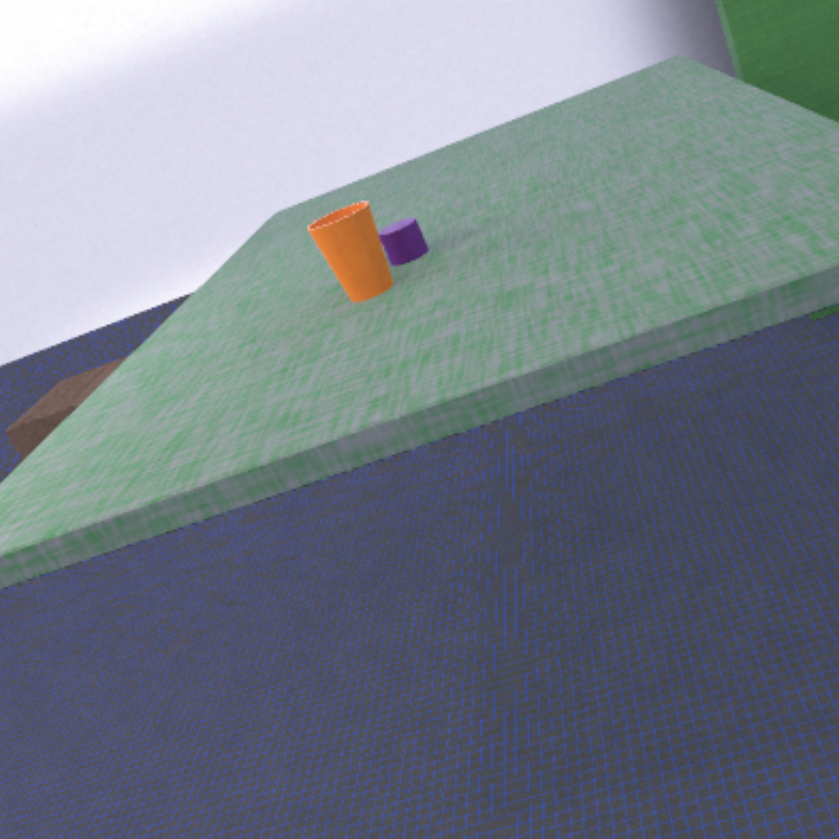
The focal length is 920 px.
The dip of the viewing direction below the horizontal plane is 22°.
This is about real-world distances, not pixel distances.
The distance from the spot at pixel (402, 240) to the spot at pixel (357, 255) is 106 millimetres.
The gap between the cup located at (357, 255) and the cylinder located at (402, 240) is 46 millimetres.
